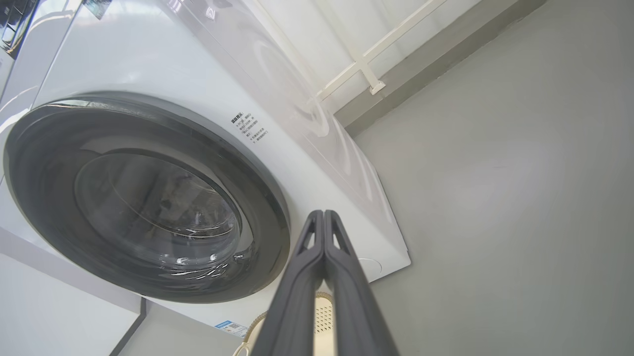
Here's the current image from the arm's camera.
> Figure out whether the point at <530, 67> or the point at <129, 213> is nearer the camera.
The point at <129, 213>.
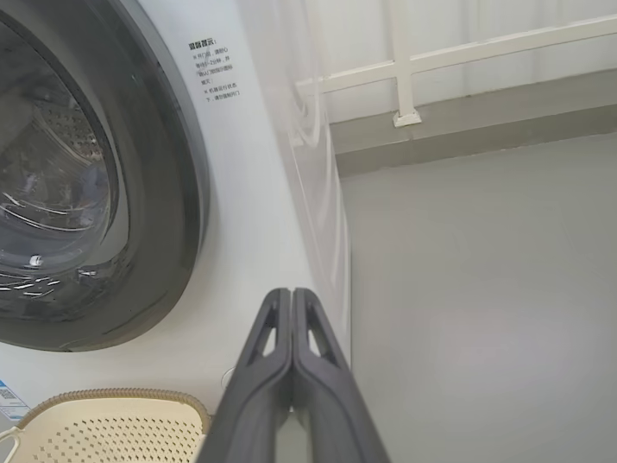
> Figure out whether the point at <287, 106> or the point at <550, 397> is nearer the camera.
The point at <287, 106>.
